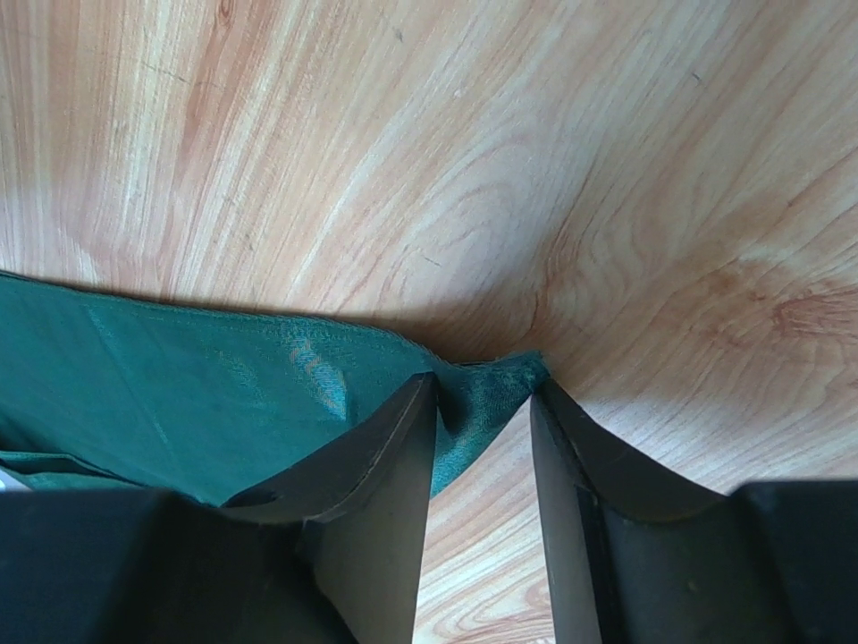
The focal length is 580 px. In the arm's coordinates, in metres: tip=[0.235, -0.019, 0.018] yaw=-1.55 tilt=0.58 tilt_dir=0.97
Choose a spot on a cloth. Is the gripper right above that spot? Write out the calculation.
Cloth: pixel (179, 399)
Going straight down, the gripper lands at: (485, 386)
Offset right in the picture ≈ -0.159 m
Offset up in the picture ≈ -0.069 m
Picture right, in the arm's axes = (cos(yaw), sin(yaw)) = (cos(-1.55), sin(-1.55)) = (0.021, -1.000)
Picture up, in the arm's axes = (-sin(yaw), cos(yaw)) = (1.000, 0.021)
Move = offset right × picture right + offset up × picture up = -0.159 × (0.021, -1.000) + (-0.069) × (1.000, 0.021) = (-0.072, 0.158) m
Target = tip + move = (0.235, -0.019) + (-0.072, 0.158) = (0.163, 0.139) m
Distance to move = √((-0.072)² + 0.158²) = 0.174 m
Lined up (within 0.02 m)? 0.174 ≥ 0.02, so no
